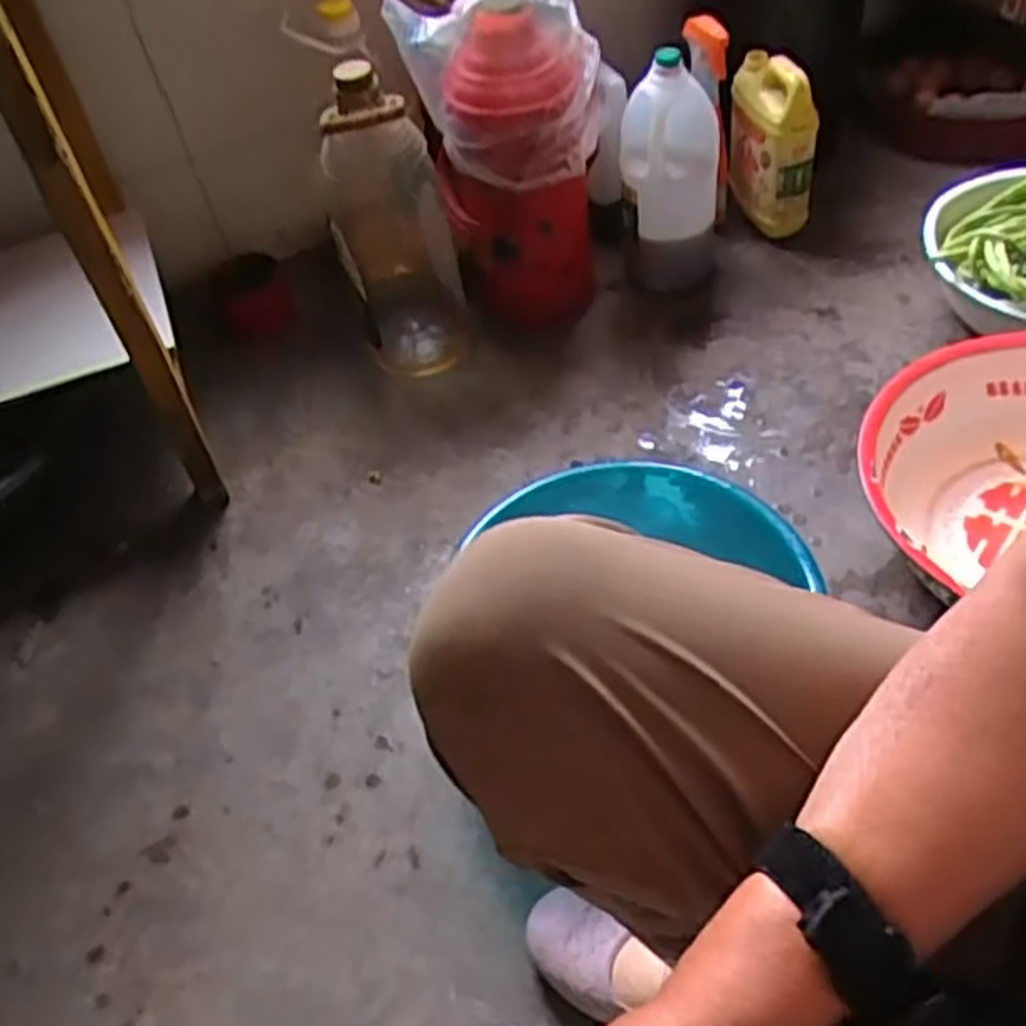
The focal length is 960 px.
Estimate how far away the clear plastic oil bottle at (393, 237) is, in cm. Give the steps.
Edge pixels: (348, 58), (429, 377)
Physical size ≈ 39.3 cm
Size in the image = √((429 − 348)² + (377 − 58)²) = 329 px
Distance = focal length × physical size / size in the image = 960 × 39.3 / 329 = 114.7 cm
